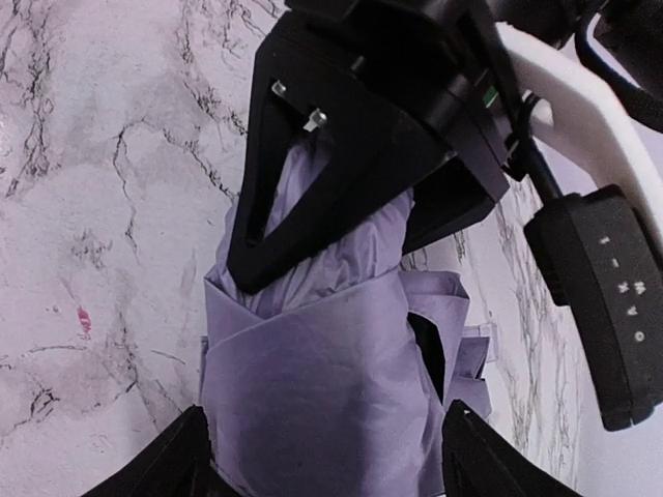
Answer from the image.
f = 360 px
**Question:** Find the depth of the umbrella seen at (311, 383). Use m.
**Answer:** 0.095 m

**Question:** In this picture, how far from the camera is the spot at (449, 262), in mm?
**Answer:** 244 mm

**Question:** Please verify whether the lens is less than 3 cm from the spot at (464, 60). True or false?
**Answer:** false

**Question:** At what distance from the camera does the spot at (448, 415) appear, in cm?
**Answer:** 9.2 cm

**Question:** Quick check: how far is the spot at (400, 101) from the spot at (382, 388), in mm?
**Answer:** 72 mm

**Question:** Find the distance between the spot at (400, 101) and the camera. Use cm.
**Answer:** 6.8 cm

